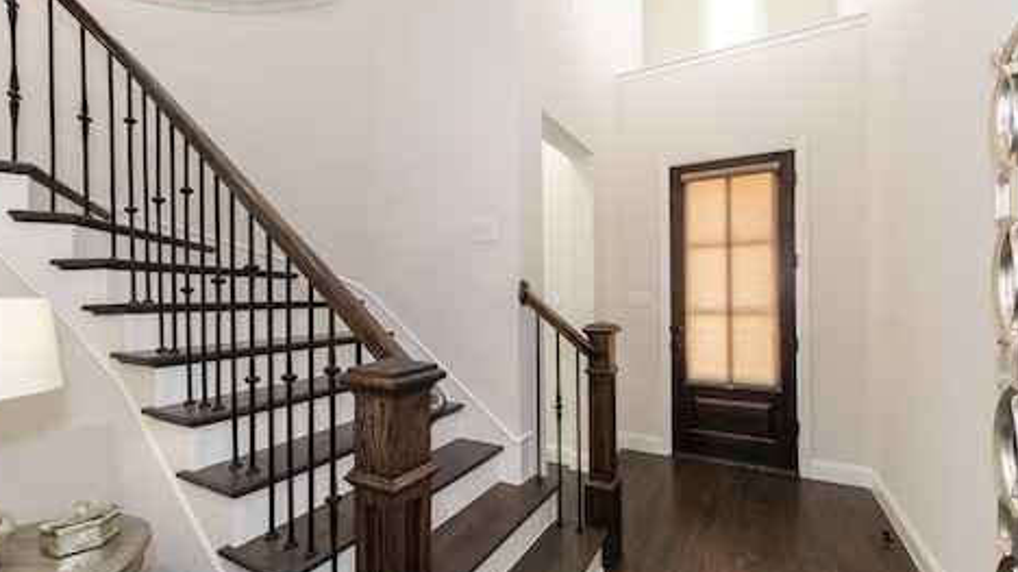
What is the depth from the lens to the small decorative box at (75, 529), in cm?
134.0
